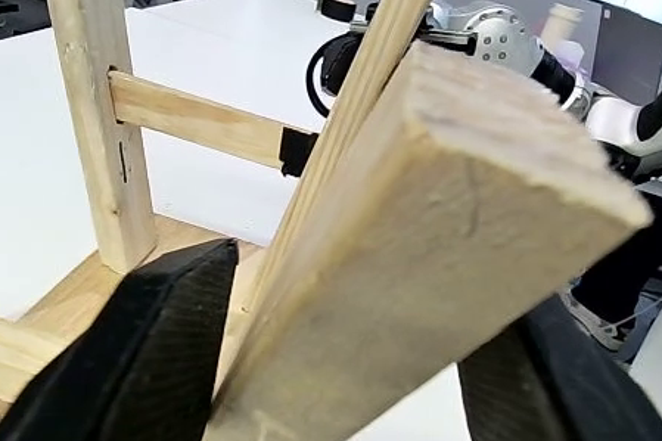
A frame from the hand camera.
Q: Measure longest side of the crossbar. Measure in centimeters. Just the number.
A: 9.8
Q: Width of the crossbar please. Measure in centimeters. Just the number.
A: 2.8
Q: Find the depth of the crossbar. Measure in centimeters. Just the number.
A: 25.7
